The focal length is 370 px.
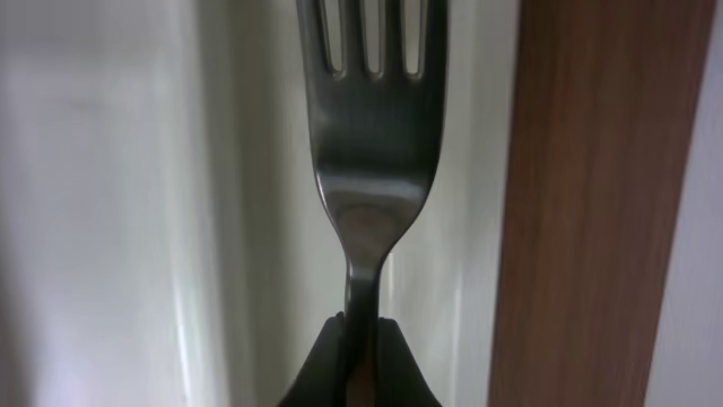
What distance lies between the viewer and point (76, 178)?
0.14 m

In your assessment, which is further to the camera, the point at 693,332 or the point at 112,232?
the point at 693,332

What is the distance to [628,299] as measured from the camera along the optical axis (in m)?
0.29

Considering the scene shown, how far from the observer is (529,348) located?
0.846 ft

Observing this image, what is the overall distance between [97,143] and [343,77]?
0.12 meters

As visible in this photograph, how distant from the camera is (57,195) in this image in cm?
14.2

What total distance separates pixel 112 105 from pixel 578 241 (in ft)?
0.94

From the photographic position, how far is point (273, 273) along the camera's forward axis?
7.02 inches

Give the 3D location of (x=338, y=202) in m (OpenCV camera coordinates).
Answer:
(-0.005, 0.000, 0.089)

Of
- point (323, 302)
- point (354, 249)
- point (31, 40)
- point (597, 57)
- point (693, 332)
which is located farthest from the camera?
point (693, 332)

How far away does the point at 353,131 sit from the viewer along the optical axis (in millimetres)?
83

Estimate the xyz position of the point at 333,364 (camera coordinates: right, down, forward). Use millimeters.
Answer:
(-5, 31, 70)

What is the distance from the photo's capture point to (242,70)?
0.16 m

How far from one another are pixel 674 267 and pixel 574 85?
179mm

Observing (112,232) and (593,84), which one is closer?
(112,232)

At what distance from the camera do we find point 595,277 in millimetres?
272

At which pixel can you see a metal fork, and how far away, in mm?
(373, 135), 83 mm

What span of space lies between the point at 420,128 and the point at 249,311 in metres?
0.13
